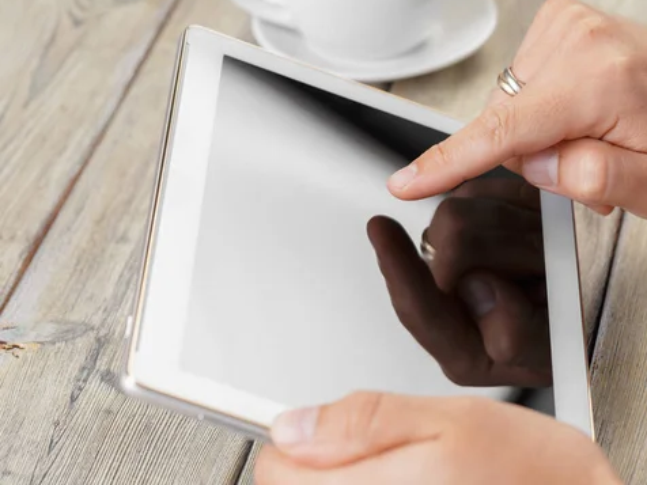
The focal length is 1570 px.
Q: Does the width of the white tablet near (314, 260) exceed 11 cm? Reply YES or NO.
A: YES
Q: Distance of the white tablet near (314, 260) from the lens?
A: 72.0 cm
Q: I'd like the distance from the camera to the saucer near (420, 60).
A: 97.8 cm
